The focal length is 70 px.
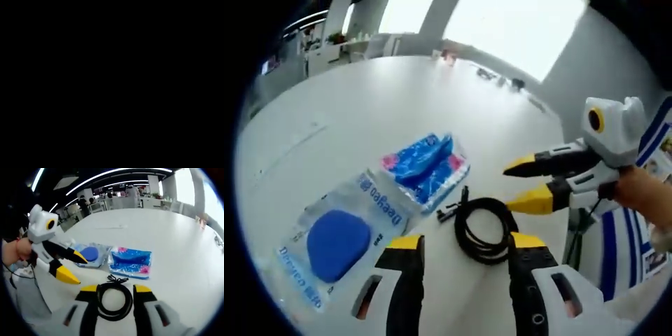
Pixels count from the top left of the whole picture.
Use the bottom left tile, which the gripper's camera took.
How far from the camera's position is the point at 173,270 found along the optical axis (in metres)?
0.182

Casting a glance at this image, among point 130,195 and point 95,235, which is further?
point 130,195

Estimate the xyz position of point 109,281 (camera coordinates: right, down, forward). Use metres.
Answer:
(-0.017, 0.086, 0.210)

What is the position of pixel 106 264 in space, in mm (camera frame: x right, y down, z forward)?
(-33, 42, 259)

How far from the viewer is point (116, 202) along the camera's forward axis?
1.135 metres

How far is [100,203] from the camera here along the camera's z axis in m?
2.477

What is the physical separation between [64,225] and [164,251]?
579.4cm

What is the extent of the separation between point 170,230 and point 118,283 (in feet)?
1.381

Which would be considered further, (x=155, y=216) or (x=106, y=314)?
(x=155, y=216)

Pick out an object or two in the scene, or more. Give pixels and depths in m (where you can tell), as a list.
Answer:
- tissue pack (131,263): 0.230 m
- bag (90,253): 0.305 m
- cable (130,302)
- table (168,231): 0.335 m

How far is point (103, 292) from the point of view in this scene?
183mm

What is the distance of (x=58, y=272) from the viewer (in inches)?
3.46

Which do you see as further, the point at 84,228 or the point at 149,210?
the point at 149,210

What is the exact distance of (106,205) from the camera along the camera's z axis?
127.33 inches

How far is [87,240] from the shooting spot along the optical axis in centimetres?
42.0

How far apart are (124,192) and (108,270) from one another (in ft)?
11.248

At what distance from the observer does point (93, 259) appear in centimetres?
27.7

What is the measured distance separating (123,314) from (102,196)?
13.132 feet
